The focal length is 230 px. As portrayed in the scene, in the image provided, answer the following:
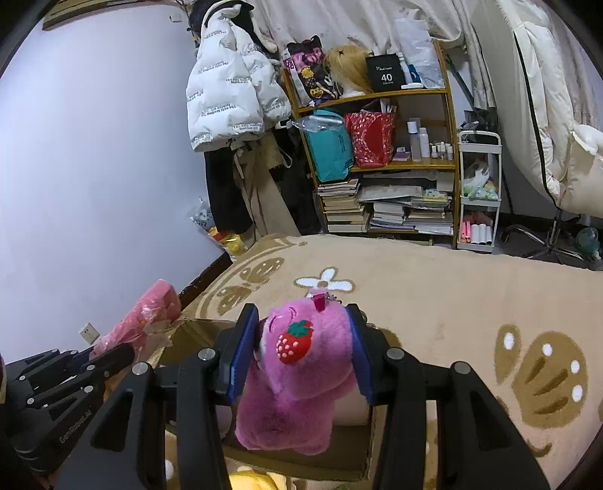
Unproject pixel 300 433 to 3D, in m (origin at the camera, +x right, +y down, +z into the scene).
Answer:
(0.000, 0.093, 0.091)

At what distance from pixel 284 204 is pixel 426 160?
722 mm

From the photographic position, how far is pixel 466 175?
0.791 metres

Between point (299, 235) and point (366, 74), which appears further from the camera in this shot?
point (299, 235)

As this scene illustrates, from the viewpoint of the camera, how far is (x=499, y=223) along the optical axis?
3.092 ft

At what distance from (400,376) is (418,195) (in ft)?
3.468

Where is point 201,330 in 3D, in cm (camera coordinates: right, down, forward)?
(-13.3, 10.7, 27.8)

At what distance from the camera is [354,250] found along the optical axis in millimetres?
500

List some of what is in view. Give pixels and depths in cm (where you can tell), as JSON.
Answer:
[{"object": "cluttered wooden bookshelf", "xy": [402, 166], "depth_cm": 89.8}, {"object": "yellow plush toy", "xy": [251, 483]}]

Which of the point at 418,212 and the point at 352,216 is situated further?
the point at 352,216

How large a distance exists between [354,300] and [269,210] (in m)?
0.890

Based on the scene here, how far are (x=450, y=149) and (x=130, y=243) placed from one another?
5.061 ft

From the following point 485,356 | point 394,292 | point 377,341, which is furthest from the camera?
point 394,292

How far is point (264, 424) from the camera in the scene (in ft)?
0.298

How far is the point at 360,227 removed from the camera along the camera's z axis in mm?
1134

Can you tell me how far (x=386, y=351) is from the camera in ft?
0.253

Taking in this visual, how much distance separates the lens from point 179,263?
1.165m

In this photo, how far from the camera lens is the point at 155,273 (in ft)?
3.452
